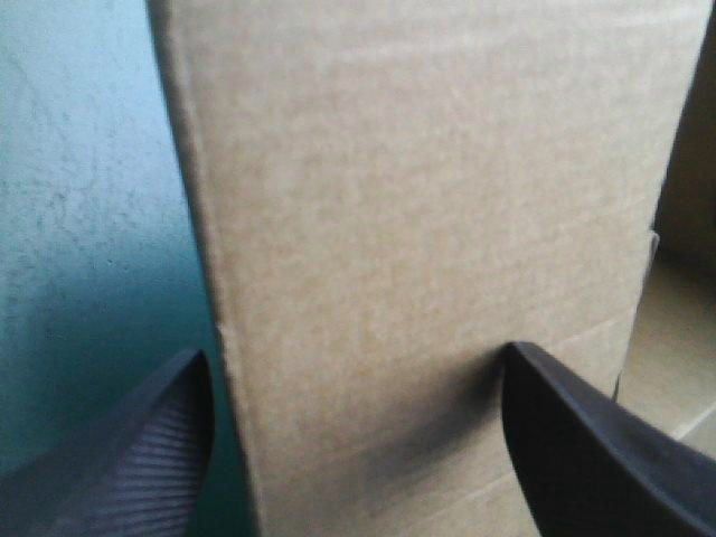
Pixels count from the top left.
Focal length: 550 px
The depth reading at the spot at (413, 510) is 127mm.
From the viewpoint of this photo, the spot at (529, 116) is 96mm away.
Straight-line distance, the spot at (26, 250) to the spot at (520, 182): 296mm.
